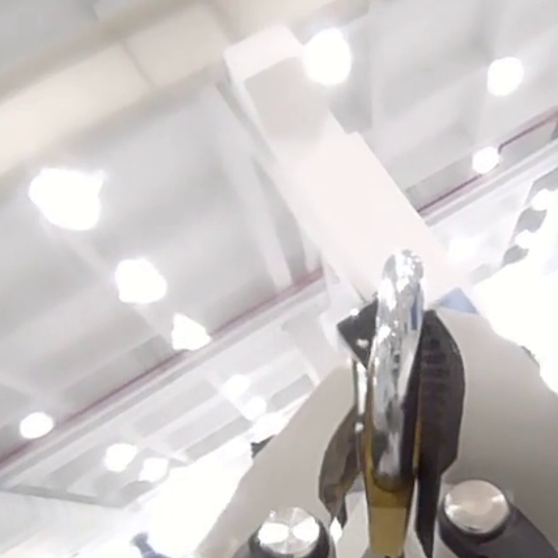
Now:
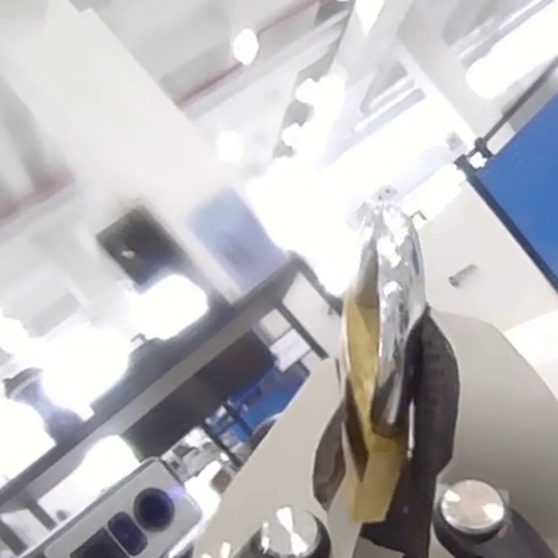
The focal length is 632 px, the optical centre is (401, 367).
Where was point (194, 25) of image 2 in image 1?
[441, 142]
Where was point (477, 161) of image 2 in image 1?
out of view
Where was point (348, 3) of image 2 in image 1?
out of view
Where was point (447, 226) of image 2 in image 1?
out of view
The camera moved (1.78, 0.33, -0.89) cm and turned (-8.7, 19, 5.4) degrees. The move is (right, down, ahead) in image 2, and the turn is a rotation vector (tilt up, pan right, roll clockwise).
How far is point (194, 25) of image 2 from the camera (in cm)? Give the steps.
In image 1: (441, 142)
Lens distortion: too large to triangulate
Estimated depth: about 378.2 cm
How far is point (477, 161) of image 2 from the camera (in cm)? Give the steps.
In image 1: out of view, so can't triangulate
Estimated depth: about 345.1 cm
